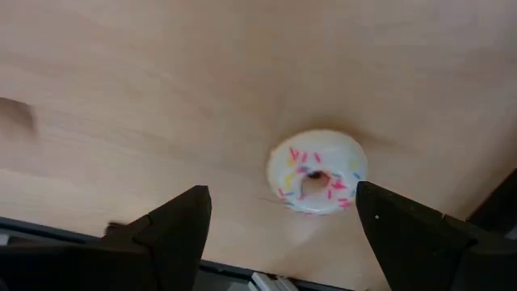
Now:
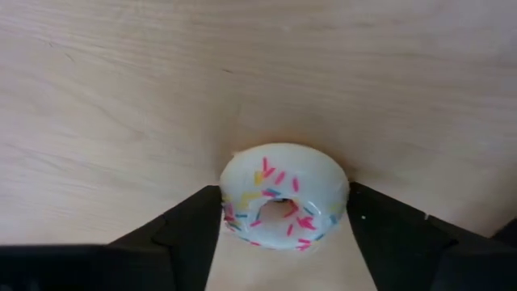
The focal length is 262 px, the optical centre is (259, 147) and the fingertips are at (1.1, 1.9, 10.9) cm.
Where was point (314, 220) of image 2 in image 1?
[343, 180]
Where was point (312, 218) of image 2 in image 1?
[340, 180]
